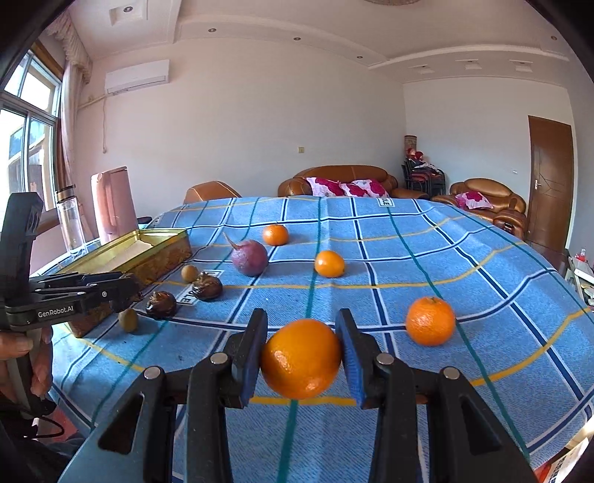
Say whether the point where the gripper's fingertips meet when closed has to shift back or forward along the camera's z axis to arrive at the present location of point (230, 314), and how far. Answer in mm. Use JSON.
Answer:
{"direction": "forward", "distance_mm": 105}

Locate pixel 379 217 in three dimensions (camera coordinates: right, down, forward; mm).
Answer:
(169, -81, 460)

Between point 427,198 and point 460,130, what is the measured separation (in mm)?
1581

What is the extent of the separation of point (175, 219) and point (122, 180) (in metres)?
0.211

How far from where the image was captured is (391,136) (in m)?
3.670

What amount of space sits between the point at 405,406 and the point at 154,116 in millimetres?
2935

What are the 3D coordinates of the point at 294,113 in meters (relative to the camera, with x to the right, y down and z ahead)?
(-0.073, -1.938, 2.686)

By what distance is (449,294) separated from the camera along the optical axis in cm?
23.2

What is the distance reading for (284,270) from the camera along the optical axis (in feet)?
1.071

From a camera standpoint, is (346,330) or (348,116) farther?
(348,116)

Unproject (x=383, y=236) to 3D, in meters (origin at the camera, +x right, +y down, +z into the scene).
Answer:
(0.157, -0.036, 0.408)

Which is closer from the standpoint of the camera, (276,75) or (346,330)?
(346,330)

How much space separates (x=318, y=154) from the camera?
306.4 cm

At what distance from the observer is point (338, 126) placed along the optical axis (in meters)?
3.076

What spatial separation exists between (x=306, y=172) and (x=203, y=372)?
3.058 meters

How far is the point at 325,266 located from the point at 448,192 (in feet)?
14.057

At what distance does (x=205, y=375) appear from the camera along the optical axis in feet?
0.205

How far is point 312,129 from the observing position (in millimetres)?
2888

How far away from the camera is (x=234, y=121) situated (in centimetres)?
235.5

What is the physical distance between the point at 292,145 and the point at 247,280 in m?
2.951

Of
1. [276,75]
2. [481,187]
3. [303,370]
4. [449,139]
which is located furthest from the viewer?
[449,139]

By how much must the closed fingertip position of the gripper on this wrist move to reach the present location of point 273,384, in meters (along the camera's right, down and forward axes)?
(-0.012, 0.018, -0.044)

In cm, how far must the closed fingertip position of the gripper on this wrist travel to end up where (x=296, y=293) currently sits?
14.2

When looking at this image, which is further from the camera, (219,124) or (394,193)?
(394,193)

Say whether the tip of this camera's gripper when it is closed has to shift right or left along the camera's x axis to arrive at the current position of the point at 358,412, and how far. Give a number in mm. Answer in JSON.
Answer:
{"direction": "right", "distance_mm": 38}

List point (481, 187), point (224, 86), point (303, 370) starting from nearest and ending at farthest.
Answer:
point (303, 370) → point (224, 86) → point (481, 187)

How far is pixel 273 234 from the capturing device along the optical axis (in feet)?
1.376
